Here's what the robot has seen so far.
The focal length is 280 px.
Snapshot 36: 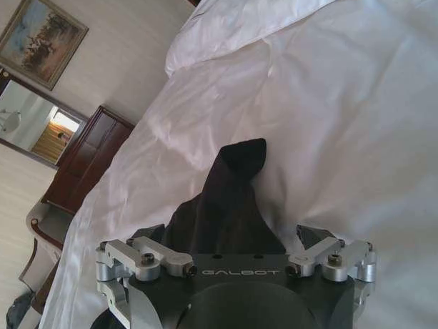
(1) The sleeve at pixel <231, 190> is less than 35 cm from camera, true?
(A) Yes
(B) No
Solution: (A) Yes
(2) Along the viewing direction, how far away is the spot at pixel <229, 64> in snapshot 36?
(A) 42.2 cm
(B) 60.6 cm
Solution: (B) 60.6 cm
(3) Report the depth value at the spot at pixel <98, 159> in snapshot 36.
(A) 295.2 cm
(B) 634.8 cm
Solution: (A) 295.2 cm
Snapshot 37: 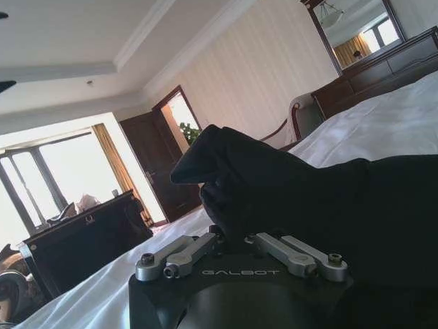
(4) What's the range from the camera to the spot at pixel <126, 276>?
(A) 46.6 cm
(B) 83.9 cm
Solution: (A) 46.6 cm
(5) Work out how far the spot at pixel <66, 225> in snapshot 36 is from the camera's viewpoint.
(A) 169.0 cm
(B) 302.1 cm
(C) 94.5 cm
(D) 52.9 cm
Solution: (B) 302.1 cm
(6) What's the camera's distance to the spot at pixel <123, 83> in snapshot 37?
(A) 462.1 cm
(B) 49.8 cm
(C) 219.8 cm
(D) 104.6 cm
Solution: (A) 462.1 cm
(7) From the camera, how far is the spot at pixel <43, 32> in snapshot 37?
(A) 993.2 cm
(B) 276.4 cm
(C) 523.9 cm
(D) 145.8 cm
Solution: (B) 276.4 cm
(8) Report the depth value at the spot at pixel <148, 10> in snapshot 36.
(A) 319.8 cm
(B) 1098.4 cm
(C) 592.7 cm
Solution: (A) 319.8 cm
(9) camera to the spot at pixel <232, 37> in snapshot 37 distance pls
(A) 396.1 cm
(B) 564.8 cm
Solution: (A) 396.1 cm
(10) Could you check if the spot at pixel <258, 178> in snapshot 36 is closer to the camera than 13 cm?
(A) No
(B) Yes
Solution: (A) No
